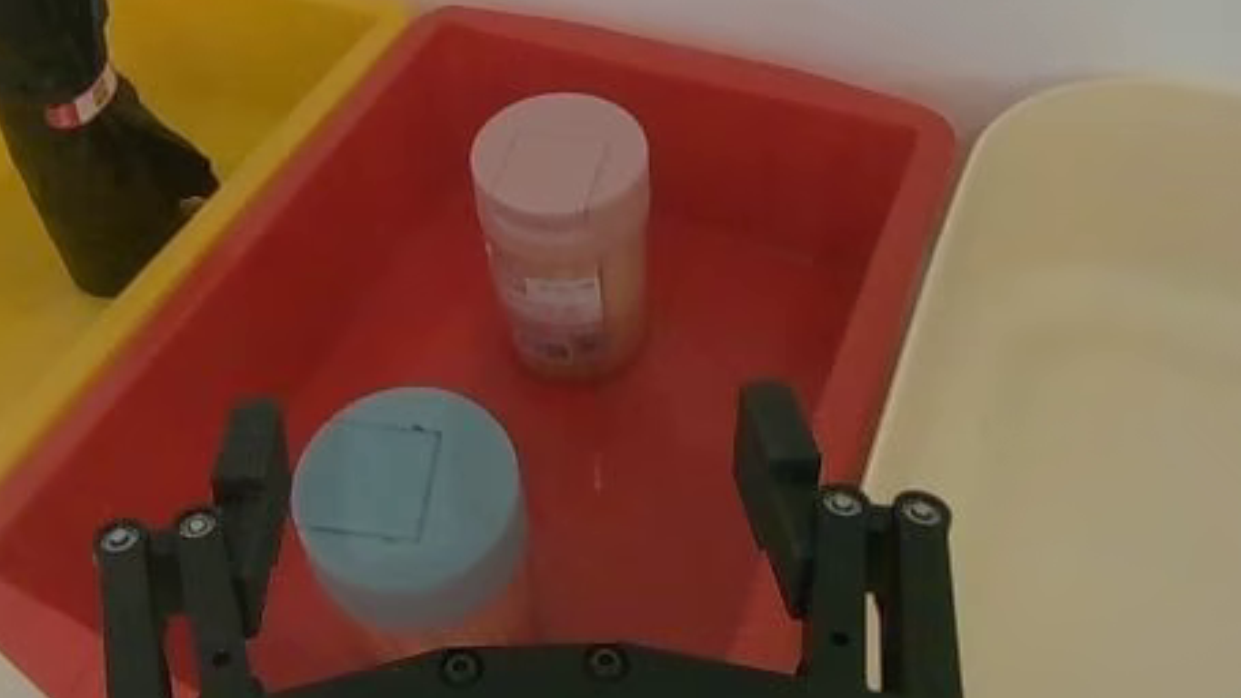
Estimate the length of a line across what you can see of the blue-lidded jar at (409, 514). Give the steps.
Real size ≈ 5.1 cm
Edges: (409, 388), (409, 631)
Size in pixels = 631 - 388 = 243 px
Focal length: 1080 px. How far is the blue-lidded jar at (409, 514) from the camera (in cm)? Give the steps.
Depth = focal length · real size / size in pixels = 1080 · 5.1 / 243 = 22.7 cm
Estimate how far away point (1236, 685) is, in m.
0.260
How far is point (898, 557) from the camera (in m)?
0.143
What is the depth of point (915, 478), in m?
0.301
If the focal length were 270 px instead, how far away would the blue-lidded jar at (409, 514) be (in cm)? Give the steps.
Depth = focal length · real size / size in pixels = 270 · 5.1 / 243 = 5.7 cm
